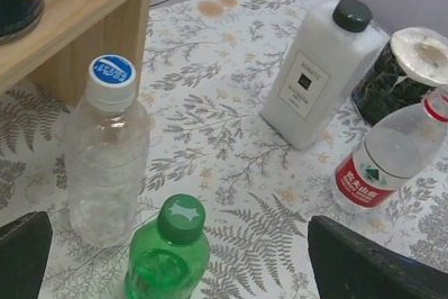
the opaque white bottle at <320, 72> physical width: 3.2 inches
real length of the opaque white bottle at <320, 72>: 7.0 inches
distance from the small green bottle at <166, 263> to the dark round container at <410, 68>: 15.4 inches
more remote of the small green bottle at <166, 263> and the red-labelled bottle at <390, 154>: The red-labelled bottle
